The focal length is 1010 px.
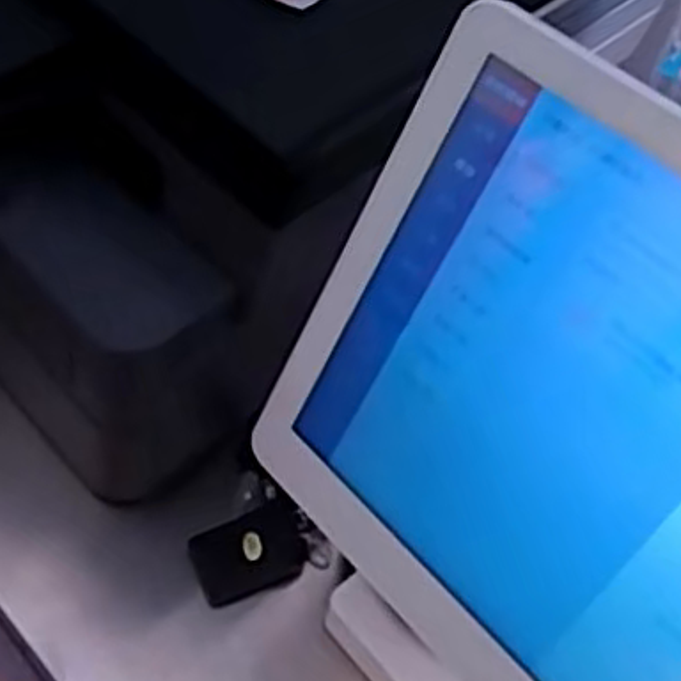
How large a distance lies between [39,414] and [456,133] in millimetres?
313

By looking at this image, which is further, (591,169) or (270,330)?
(270,330)

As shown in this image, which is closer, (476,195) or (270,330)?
(476,195)

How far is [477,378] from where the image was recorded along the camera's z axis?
0.387 meters

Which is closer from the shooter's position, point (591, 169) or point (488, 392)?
point (591, 169)

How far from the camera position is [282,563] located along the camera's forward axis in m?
0.551

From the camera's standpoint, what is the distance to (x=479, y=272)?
0.370 meters

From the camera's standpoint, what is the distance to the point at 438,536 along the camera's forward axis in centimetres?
41.9

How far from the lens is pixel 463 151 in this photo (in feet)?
1.176

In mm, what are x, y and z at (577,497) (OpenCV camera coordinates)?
(80, 53, 375)

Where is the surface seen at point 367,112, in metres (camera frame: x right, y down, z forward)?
(0.011, -0.089, 0.393)

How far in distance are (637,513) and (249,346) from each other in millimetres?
190

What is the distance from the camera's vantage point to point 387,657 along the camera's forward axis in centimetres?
52.0

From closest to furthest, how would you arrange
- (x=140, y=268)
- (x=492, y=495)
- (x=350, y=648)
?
(x=492, y=495)
(x=140, y=268)
(x=350, y=648)

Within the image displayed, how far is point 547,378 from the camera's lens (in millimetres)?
371

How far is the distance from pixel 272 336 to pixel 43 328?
0.109 meters

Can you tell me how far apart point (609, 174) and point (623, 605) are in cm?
14.7

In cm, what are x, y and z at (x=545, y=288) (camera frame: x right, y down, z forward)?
(6.9, -1.9, 35.9)

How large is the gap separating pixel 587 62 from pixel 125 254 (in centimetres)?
22.1

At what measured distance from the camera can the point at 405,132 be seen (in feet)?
1.195

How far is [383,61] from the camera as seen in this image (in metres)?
0.403

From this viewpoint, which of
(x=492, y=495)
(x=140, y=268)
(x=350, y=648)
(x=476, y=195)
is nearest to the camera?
(x=476, y=195)

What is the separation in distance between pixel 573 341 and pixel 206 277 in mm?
163
